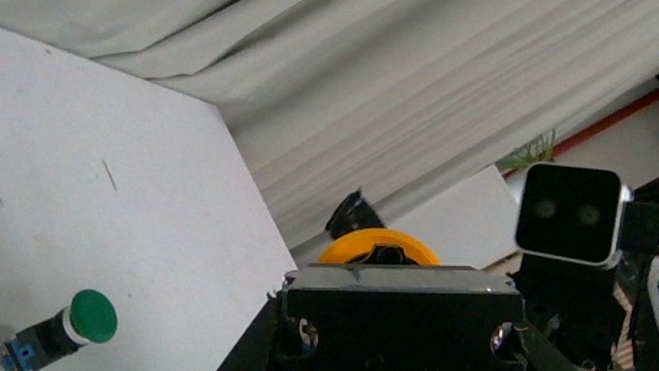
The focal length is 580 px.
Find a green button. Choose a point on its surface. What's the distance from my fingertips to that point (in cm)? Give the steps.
Where the fingertips would meet: at (382, 300), depth ≈ 10.2 cm
Green button: at (92, 315), depth ≈ 38.1 cm
Ahead = object depth − fingertip depth = 38.1 − 10.2 = 27.9 cm
Right of the fingertips ≈ -16.9 cm
Down from the fingertips ≈ 6.9 cm
Straight-line distance = √(ahead² + right² + down²) = √(27.9² + (-16.9)² + 6.9²) = 33.3 cm
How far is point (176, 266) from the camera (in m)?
0.636
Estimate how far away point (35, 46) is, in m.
0.600
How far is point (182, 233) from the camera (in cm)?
68.0
